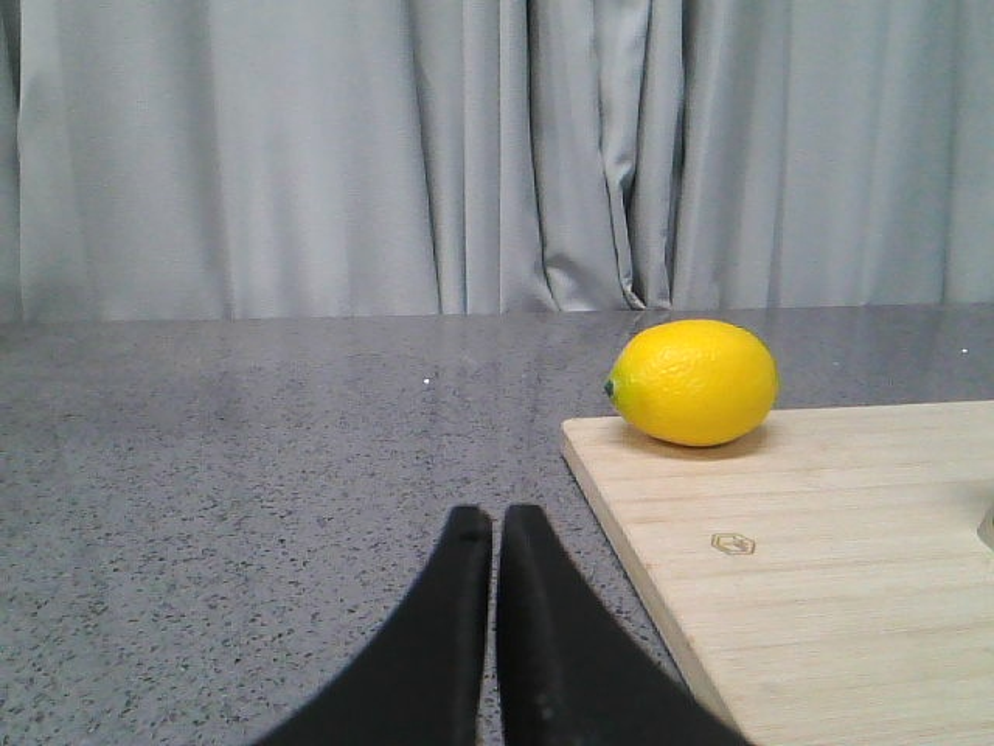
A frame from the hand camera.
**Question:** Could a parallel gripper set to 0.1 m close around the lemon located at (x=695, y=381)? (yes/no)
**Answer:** Yes.

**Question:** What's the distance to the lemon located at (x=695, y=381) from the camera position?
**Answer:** It's about 36.7 cm away.

